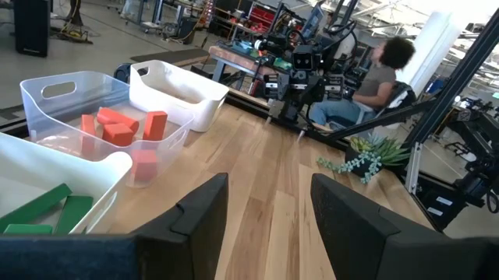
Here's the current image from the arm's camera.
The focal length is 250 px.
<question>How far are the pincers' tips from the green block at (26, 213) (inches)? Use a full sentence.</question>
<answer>From the end effector fingertips to the green block at (26, 213) it is 9.9 in.</answer>
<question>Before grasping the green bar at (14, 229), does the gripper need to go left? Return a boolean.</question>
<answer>true</answer>
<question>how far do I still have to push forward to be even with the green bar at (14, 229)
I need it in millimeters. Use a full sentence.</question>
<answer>Counting only the direction the gripper points, the green bar at (14, 229) is ahead of the jaw tips by 71 mm.</answer>
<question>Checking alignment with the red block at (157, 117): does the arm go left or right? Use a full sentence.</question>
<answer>In the photo, the red block at (157, 117) is found to the left of the gripper.</answer>
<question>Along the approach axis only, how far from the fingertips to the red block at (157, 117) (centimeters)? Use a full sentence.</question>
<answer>The fingertips would draw level with the red block at (157, 117) after a forward move of 29.5 cm.</answer>
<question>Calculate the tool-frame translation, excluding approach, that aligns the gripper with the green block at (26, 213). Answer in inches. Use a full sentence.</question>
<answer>The alignment correction needed for the green block at (26, 213) in gripper coordinates is 8.5 in left and 3.3 in down.</answer>
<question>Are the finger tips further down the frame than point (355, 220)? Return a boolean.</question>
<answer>False.</answer>
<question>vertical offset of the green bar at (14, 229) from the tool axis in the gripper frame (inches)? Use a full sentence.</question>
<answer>The up/down move of the end effector in its own frame that lines it up with the green bar at (14, 229) is 3.2 in down.</answer>
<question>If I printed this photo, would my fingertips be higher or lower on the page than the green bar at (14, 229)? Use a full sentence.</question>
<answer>In the photo, the fingertips appear higher than the green bar at (14, 229).</answer>
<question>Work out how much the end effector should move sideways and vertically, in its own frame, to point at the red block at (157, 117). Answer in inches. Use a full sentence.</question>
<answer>To line the gripper up with the red block at (157, 117) in its own frame, it should move 6.4 in left and 1.8 in down.</answer>
